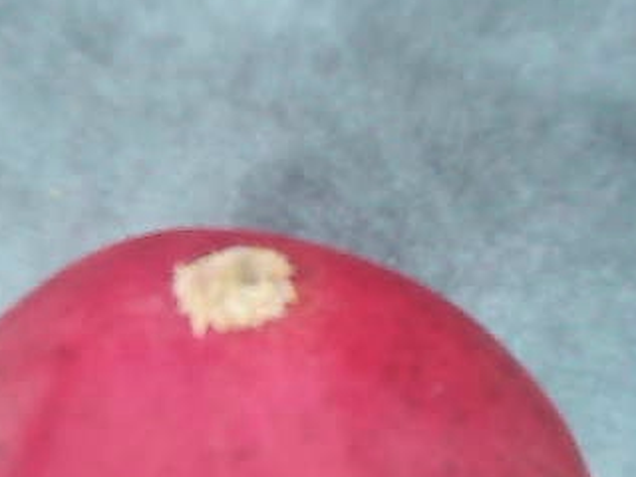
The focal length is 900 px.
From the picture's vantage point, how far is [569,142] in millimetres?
124

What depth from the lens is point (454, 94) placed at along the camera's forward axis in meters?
0.123

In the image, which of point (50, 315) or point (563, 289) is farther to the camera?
point (563, 289)

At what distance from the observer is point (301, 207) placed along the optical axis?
13.0 centimetres

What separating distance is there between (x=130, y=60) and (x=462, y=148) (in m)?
0.047

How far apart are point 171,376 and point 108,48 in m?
0.066

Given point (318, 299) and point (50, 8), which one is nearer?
point (318, 299)

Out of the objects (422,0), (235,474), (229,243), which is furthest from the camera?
(422,0)

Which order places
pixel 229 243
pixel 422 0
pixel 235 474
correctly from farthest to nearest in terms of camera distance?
pixel 422 0 → pixel 229 243 → pixel 235 474

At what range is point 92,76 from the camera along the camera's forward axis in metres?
0.126

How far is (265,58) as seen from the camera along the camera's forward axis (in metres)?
0.123

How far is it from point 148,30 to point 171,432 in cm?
7.0

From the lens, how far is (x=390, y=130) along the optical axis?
125mm

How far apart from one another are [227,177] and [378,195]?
0.022 m

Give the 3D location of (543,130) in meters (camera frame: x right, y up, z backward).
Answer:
(0.029, 0.014, -0.123)

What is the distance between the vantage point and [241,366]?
75 mm

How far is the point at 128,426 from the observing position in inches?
2.76

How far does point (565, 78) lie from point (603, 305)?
0.032 metres

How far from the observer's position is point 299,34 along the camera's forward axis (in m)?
0.122

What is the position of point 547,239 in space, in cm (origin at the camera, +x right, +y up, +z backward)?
(3.1, 0.0, -12.8)

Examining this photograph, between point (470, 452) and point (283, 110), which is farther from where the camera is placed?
point (283, 110)

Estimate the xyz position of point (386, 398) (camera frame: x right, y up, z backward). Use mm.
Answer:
(6, -13, -75)
